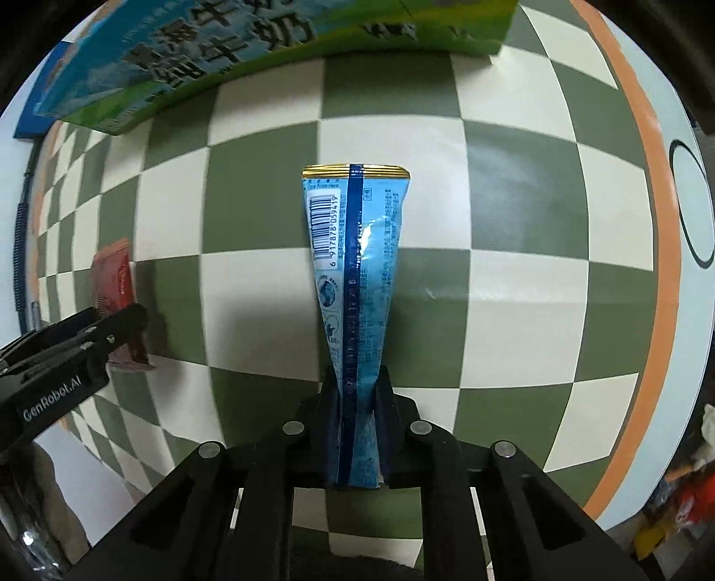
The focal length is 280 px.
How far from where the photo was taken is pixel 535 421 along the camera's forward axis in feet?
0.42

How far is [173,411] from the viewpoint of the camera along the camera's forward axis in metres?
0.17

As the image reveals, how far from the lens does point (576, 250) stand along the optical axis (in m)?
0.11

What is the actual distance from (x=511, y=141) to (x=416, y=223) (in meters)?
0.07

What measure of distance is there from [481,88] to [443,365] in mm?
158

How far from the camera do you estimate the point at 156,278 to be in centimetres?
15.6

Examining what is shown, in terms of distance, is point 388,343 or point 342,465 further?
point 388,343

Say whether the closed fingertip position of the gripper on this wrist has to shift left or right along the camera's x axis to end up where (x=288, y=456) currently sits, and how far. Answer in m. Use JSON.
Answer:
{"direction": "left", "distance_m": 0.020}

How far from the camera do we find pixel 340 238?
94mm

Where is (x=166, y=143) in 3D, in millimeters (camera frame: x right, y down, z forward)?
(-143, -120, 143)

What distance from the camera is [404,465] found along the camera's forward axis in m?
0.06

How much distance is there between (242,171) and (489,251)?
0.14 m

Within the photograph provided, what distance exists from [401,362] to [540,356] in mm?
79

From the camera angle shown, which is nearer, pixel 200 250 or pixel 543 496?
pixel 543 496

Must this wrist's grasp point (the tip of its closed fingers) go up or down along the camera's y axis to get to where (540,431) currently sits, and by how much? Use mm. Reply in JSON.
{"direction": "down", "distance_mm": 44}

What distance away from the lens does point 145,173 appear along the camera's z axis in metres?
0.15

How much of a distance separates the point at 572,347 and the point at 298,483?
0.15 meters

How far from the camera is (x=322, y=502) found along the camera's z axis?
0.543 feet

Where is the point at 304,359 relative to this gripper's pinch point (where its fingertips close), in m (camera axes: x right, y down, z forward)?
(-0.030, -0.006, 0.016)

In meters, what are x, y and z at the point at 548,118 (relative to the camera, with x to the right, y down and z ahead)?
(0.112, -0.108, 0.103)

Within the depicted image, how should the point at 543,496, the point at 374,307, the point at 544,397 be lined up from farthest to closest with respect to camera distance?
the point at 544,397
the point at 374,307
the point at 543,496

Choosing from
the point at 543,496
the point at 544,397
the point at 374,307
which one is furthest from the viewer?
the point at 544,397

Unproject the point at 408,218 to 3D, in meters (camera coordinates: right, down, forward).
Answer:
(0.025, -0.041, 0.127)

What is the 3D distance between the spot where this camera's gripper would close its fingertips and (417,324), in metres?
0.04

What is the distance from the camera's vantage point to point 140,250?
0.16m

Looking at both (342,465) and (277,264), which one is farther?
(277,264)

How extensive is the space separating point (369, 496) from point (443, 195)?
0.19 m
